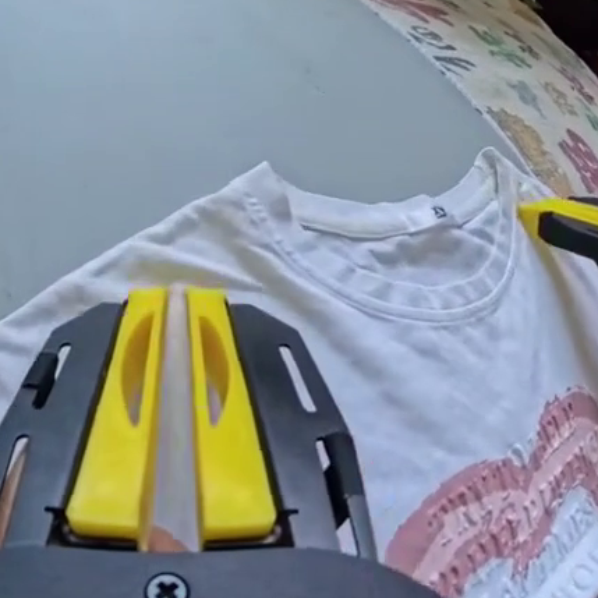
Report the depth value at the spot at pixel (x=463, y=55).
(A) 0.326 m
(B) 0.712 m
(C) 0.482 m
C
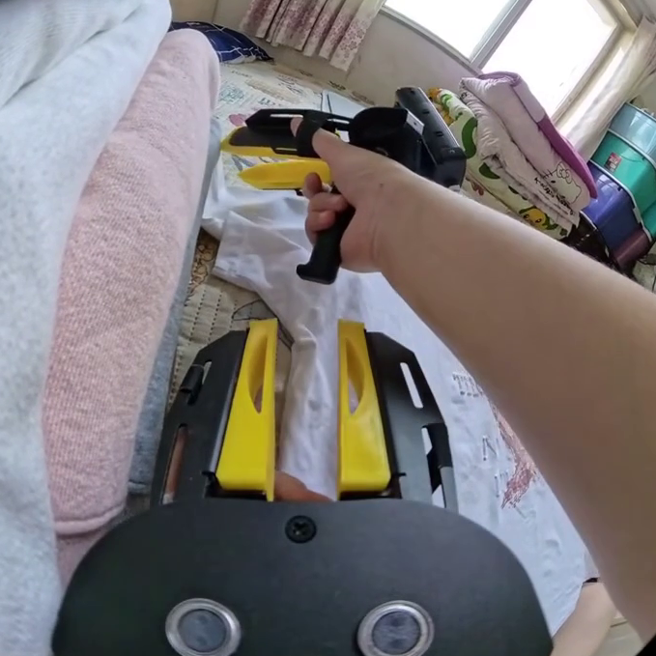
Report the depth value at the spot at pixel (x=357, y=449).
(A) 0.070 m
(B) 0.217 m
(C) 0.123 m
A
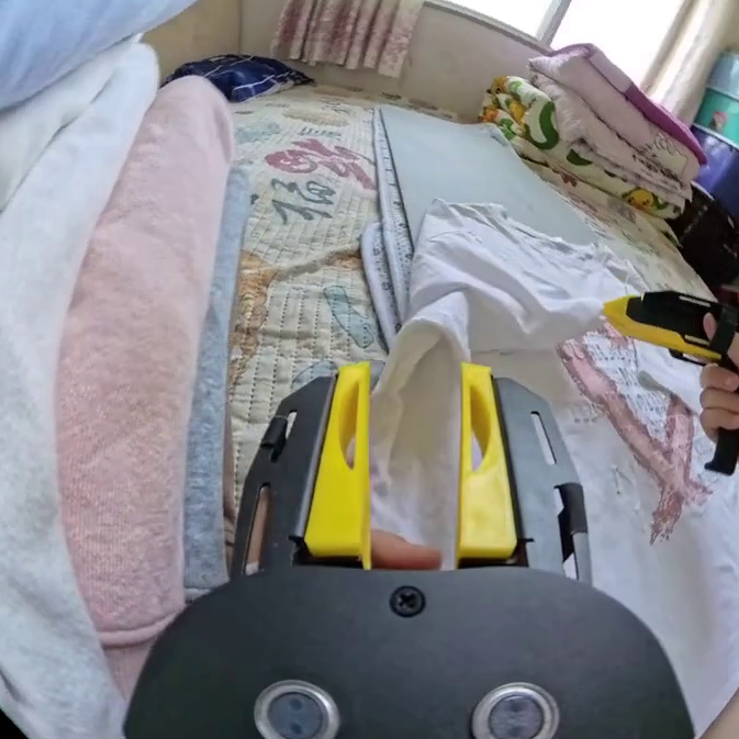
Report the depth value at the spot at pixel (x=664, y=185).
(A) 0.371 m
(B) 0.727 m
B
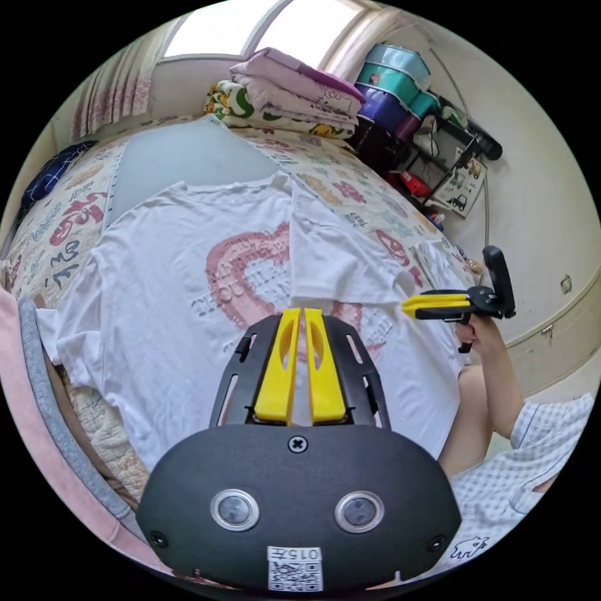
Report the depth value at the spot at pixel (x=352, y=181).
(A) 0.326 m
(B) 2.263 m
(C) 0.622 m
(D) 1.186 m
C
